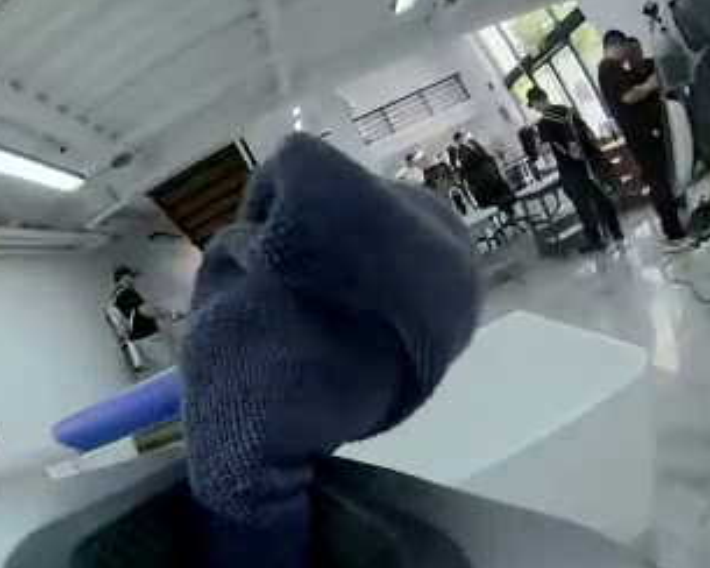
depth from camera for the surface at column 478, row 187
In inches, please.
175.2 in
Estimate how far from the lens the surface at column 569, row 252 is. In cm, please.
359.5 cm
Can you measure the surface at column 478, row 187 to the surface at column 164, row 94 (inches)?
147.1 in
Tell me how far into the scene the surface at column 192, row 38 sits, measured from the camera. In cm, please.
201.6 cm
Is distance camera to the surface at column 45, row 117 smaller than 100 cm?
No
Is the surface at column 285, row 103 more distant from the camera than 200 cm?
Yes
